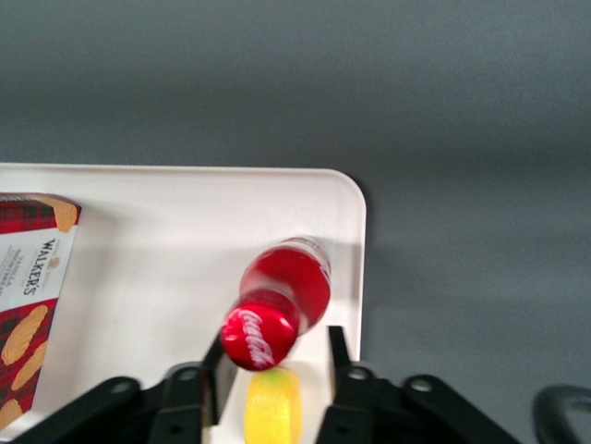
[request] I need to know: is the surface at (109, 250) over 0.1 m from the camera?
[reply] yes
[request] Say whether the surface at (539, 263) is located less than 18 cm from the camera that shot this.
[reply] no
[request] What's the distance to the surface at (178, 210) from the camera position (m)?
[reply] 0.314 m
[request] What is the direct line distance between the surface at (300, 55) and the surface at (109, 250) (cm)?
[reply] 24.1 cm
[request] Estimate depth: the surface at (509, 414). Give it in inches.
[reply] 11.8 in
